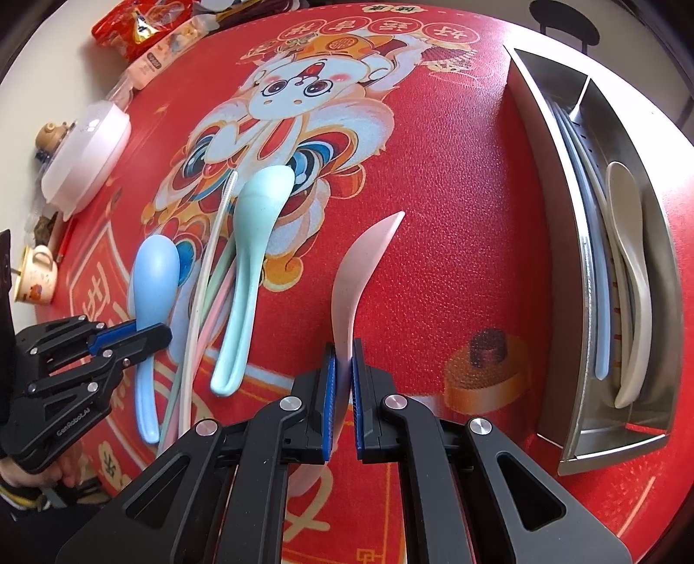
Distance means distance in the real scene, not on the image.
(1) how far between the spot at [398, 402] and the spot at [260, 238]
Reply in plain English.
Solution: I'd say 4.4 inches.
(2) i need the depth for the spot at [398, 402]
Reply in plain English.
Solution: Depth: 3.1 inches.
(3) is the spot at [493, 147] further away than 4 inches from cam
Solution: yes
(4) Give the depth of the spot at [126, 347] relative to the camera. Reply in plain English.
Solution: Roughly 4.8 inches.
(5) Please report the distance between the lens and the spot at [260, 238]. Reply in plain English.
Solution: 5.7 inches or so.
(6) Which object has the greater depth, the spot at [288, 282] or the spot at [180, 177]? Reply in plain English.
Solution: The spot at [180, 177], I'd say.
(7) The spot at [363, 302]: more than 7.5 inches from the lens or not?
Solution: no
